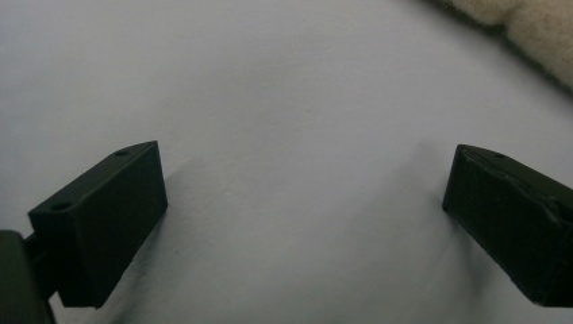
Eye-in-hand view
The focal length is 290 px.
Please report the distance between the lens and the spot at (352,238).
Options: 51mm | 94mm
94mm
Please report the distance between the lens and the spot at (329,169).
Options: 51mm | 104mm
104mm
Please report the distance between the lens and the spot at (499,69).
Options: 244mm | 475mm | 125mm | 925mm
125mm
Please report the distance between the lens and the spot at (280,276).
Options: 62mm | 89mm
89mm
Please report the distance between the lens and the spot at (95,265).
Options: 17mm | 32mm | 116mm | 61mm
61mm
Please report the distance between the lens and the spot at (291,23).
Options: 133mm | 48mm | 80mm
133mm
